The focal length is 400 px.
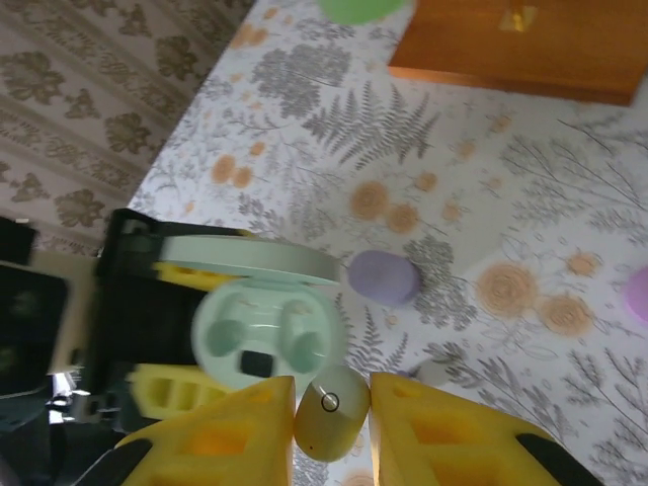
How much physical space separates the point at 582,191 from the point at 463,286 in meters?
0.111

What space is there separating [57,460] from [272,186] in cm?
34.8

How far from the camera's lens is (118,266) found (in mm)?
173

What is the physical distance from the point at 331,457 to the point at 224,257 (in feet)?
0.195

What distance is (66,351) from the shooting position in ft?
0.546

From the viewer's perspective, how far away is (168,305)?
19.4 centimetres

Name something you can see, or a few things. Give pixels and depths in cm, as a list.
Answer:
- earbud [327, 417]: 8.5 cm

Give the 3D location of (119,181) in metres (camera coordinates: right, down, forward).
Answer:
(-0.340, -0.100, 0.645)

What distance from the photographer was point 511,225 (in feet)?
1.010

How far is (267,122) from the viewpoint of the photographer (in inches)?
19.20

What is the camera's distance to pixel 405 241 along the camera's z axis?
34.9 centimetres

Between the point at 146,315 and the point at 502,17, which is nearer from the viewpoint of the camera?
the point at 146,315

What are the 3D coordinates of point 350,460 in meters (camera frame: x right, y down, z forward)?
(0.019, 0.174, 0.315)

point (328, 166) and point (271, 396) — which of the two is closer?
point (271, 396)

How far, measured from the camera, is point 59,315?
0.472 feet

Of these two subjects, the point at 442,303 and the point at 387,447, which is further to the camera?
the point at 442,303

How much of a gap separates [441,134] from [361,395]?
1.056ft

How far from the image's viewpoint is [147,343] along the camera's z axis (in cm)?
18.1
